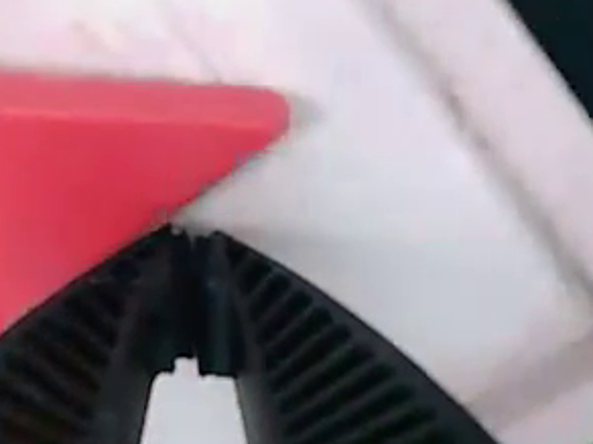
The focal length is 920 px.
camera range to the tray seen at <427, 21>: 10.2 centimetres
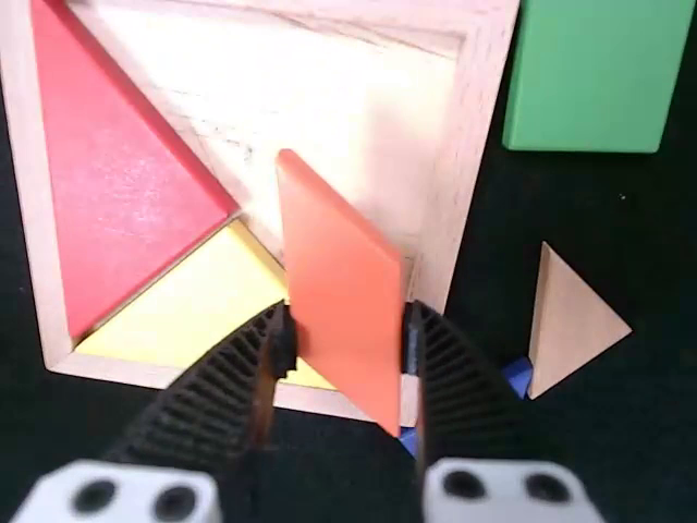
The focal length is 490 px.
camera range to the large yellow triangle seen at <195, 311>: 15.0 centimetres
